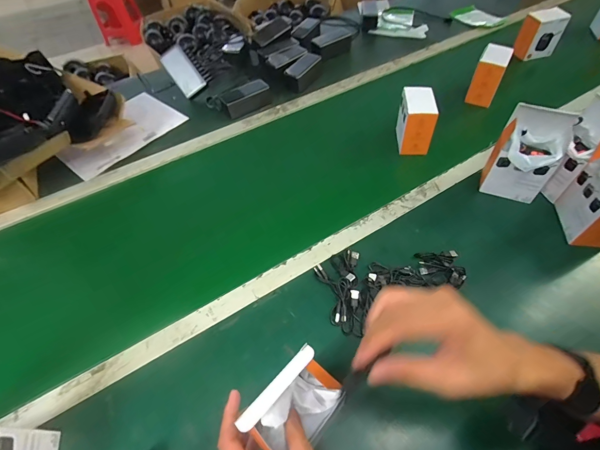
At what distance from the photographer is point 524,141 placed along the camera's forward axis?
55.5cm

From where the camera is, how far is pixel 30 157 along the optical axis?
25.58 inches

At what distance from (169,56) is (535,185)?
0.92 meters

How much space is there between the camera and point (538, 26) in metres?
0.85

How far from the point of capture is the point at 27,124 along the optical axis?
65.0 centimetres

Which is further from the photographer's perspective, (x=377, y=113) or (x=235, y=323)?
(x=377, y=113)

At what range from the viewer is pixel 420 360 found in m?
0.25

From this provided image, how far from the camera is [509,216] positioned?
0.58 meters

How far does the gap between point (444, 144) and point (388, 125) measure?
242 mm

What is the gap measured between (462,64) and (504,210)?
1.443ft

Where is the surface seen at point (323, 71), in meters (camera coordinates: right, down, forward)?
(0.075, -0.489, 0.998)

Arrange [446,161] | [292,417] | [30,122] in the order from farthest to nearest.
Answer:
1. [446,161]
2. [30,122]
3. [292,417]

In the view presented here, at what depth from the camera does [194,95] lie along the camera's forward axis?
2.919ft

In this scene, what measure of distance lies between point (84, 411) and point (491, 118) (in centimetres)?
101.3

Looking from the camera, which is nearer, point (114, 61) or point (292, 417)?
point (292, 417)

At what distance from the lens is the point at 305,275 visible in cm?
55.0

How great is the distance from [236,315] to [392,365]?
31.5 cm

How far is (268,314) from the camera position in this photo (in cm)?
51.4

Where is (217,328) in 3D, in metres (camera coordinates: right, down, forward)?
(-0.129, 0.165, 0.503)

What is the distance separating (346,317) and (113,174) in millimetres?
622

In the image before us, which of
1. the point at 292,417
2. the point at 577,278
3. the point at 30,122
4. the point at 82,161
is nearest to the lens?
the point at 292,417

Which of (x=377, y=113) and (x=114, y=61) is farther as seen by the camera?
(x=114, y=61)

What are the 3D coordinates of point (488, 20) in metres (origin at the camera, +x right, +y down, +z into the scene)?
(0.685, -0.742, 1.107)
